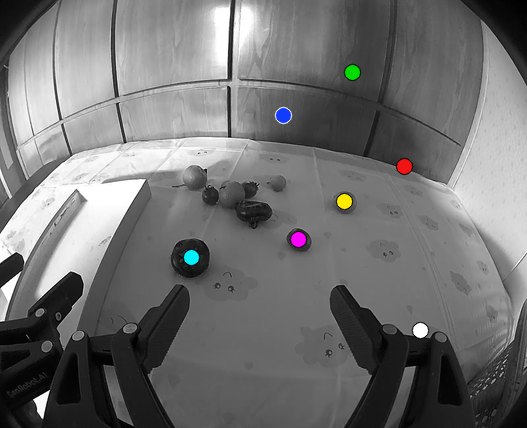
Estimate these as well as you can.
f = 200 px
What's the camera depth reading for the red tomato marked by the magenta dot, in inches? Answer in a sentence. The z-distance from the camera to the red tomato marked by the magenta dot is 9.5 inches.
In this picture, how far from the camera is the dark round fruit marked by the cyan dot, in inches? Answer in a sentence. In this image, the depth of the dark round fruit marked by the cyan dot is roughly 7.9 inches.
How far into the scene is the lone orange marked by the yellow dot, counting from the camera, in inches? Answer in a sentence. From where the picture was taken, the lone orange marked by the yellow dot is about 11.8 inches away.
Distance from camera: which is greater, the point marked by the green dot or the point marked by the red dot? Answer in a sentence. Comparing the point marked by the green dot with the point marked by the red dot, the object at greater depth is the point marked by the red dot.
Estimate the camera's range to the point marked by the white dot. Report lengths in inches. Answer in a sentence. Looking through the camera, the point marked by the white dot is about 6.5 inches away.
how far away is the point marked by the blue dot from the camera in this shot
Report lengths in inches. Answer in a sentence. Looking through the camera, the point marked by the blue dot is about 17.9 inches away.
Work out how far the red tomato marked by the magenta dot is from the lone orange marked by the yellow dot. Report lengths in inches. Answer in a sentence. Between the red tomato marked by the magenta dot and the lone orange marked by the yellow dot, the distance is 4.7 inches.
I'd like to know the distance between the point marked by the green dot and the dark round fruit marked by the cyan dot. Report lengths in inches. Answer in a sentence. The point marked by the green dot and the dark round fruit marked by the cyan dot sit about 20.6 inches from each other.
